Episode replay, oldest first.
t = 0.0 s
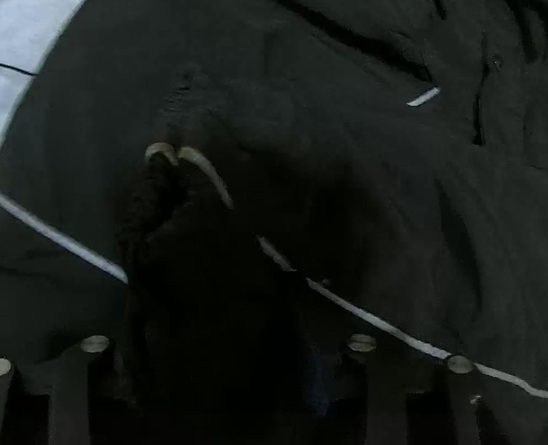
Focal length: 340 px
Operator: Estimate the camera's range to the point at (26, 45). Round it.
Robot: The point at (26, 45) sits about 16 centimetres away.
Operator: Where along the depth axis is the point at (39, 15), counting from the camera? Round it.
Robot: The depth is 17 centimetres.
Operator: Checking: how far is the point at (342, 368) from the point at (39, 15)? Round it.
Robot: Roughly 28 centimetres.
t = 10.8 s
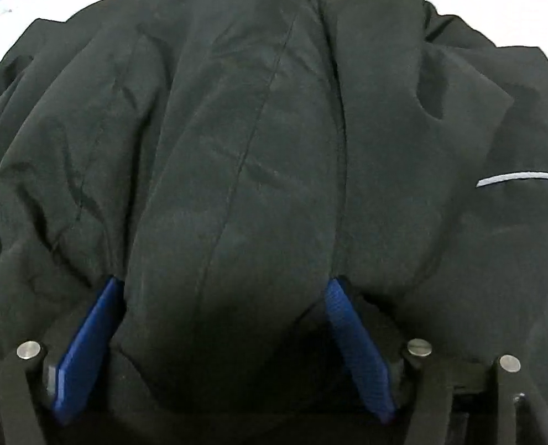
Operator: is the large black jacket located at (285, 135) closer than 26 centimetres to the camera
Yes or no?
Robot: Yes.
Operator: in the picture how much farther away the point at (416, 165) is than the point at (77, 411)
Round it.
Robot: About 6 centimetres further away.
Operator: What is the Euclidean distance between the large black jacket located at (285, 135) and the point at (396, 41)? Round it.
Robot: Just about 8 centimetres.
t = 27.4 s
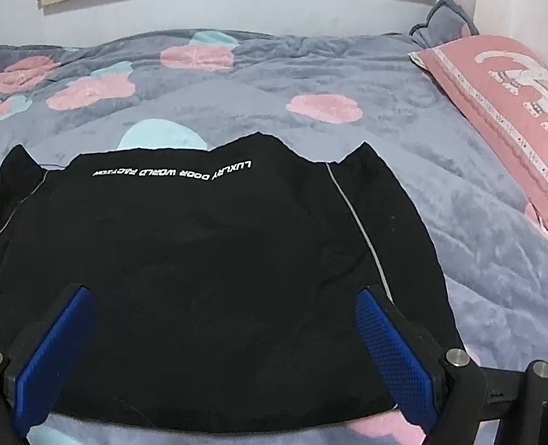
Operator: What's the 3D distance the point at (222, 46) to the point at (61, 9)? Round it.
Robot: Roughly 63 centimetres in a straight line.
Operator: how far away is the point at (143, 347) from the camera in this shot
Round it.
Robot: Estimated at 22 centimetres.
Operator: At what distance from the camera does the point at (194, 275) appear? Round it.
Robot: Somewhere near 26 centimetres.
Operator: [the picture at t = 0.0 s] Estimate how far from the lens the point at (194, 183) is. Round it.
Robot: Maybe 11 centimetres.
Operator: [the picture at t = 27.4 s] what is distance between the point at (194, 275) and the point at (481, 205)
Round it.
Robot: roughly 46 centimetres
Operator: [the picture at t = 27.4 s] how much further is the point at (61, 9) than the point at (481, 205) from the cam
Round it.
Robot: 38 centimetres, approximately.
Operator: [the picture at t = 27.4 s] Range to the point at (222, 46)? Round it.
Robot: 93 centimetres.
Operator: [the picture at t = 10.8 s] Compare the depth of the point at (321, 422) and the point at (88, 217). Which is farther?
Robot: The farther one is the point at (88, 217).
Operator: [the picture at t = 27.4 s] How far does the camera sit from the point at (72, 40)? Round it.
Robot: About 94 centimetres from the camera.
